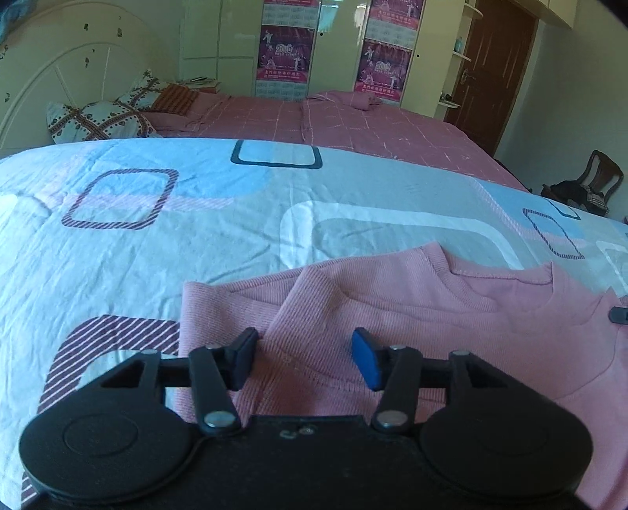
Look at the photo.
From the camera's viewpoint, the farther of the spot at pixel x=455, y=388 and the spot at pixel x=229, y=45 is the spot at pixel x=229, y=45.
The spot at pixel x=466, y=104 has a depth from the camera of 2.38 m.
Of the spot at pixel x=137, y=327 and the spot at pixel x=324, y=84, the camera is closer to the spot at pixel x=137, y=327.
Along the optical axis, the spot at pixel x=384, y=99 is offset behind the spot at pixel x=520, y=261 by 1.74 m.
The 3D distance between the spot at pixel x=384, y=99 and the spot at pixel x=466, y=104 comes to 1.18 m.
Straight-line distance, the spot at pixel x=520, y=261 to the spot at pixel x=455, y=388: 0.27 m.
